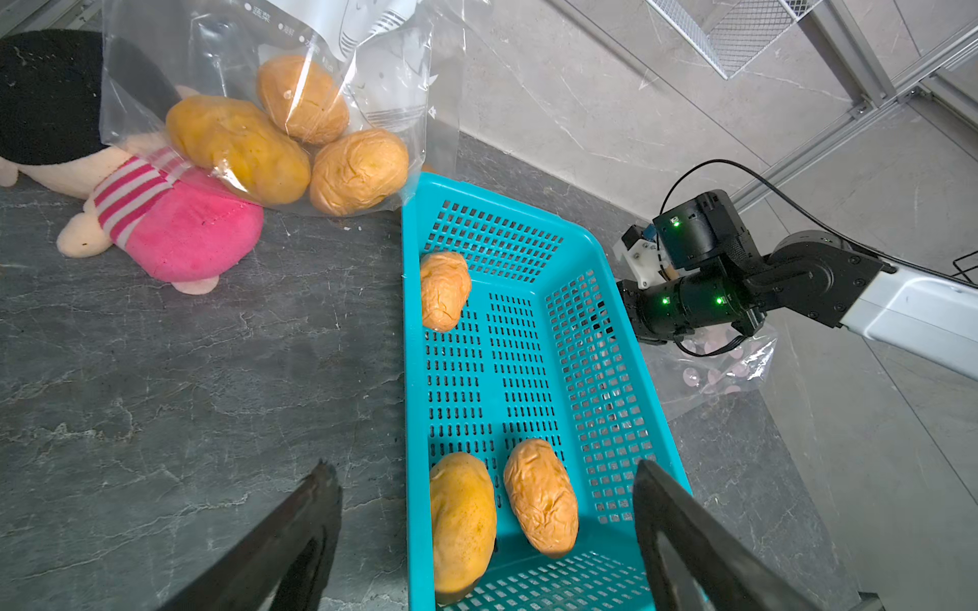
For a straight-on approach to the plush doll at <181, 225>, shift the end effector 0.22 m left and 0.02 m up.
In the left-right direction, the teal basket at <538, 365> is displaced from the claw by 0.06 m right.
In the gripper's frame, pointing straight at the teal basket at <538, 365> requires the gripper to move down.
